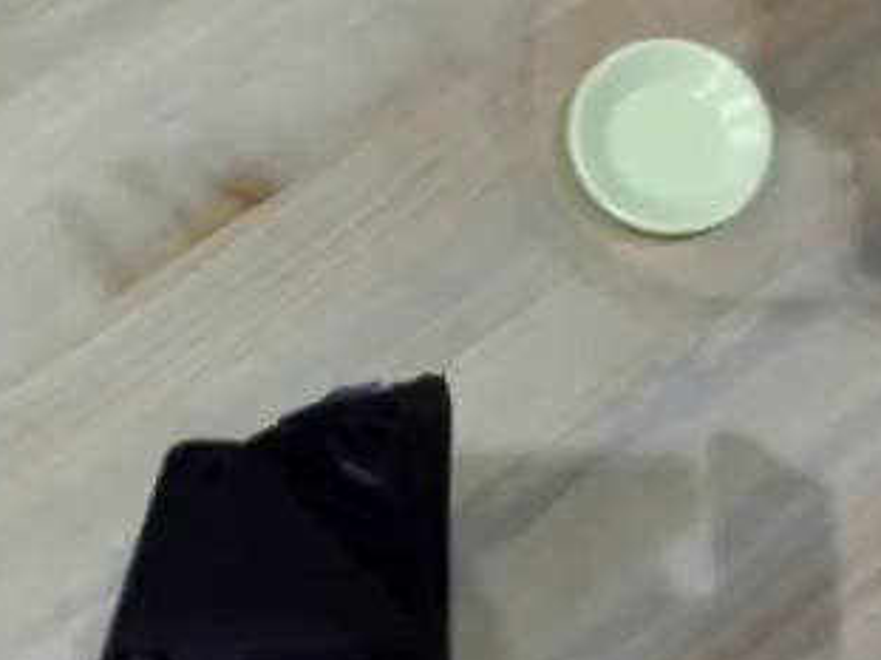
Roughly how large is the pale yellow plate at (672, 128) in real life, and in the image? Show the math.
Physical span ~ 8.0 cm
Edge pixels: (567, 137), (771, 137)
Span in pixels = 771 - 567 = 204 px
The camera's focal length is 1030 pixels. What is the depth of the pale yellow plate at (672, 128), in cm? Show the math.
Depth = focal length * physical span / span in pixels = 1030 * 8.0 / 204 = 40.4 cm
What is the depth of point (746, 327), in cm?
39.9
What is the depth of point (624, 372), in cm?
39.3
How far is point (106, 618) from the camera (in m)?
0.37
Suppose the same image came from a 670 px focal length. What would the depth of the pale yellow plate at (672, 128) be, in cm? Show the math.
Depth = focal length * physical span / span in pixels = 670 * 8.0 / 204 = 26.3 cm
